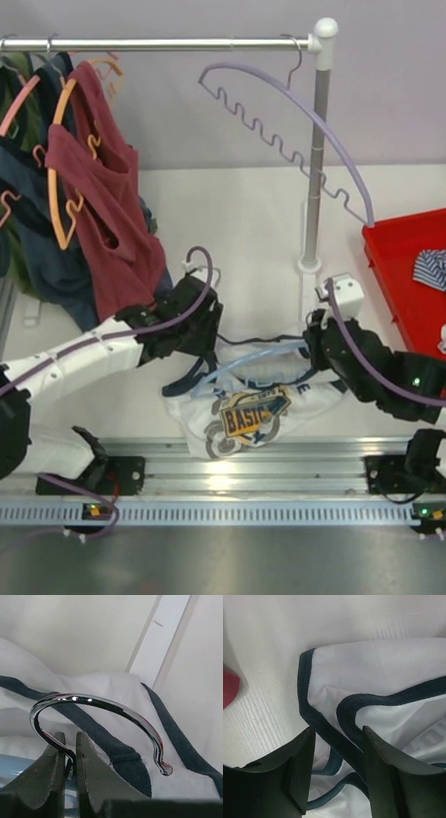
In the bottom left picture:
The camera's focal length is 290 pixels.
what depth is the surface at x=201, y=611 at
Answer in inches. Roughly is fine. I'd say 14 inches.
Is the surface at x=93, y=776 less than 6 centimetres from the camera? No.
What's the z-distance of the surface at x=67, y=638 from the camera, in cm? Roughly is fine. It's about 34 centimetres away.
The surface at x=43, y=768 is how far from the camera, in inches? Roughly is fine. Approximately 4 inches.
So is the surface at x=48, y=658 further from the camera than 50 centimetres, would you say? No.
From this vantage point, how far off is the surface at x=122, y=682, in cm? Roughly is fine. 28 centimetres.
